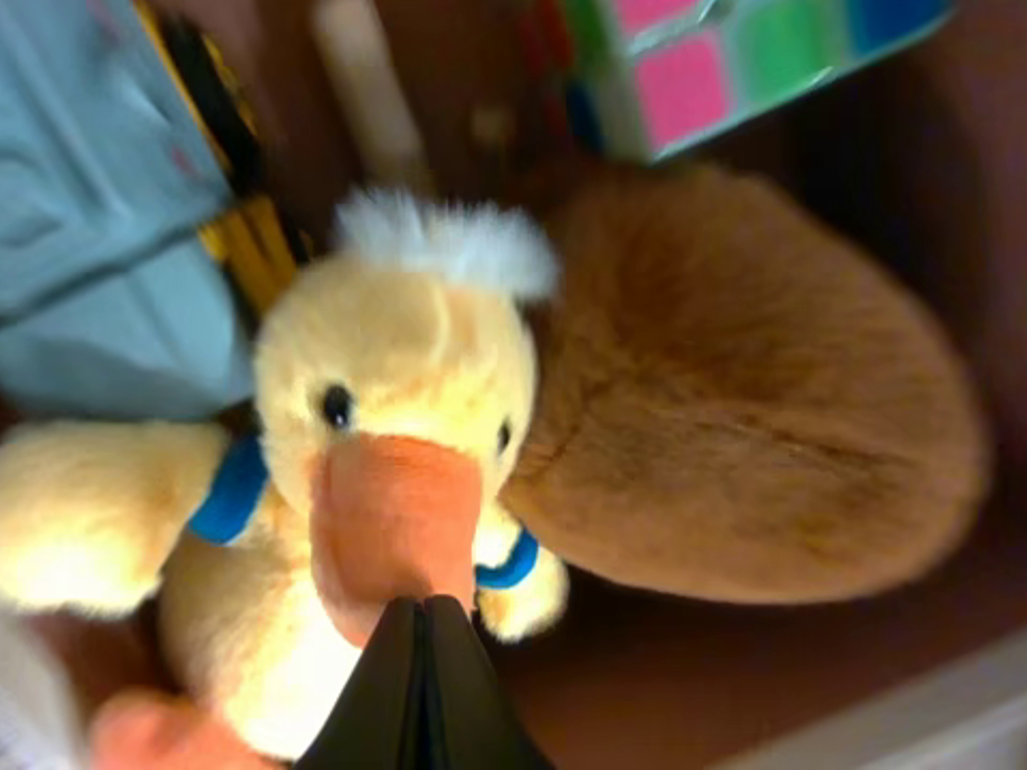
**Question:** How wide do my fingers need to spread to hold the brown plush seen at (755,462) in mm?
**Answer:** The estimated width of the brown plush seen at (755,462) is 69 millimetres.

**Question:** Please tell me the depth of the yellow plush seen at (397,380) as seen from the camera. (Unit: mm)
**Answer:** The yellow plush seen at (397,380) sits 104 millimetres from the camera.

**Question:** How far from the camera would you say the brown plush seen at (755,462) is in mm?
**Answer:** In this image, the depth of the brown plush seen at (755,462) is roughly 108 millimetres.

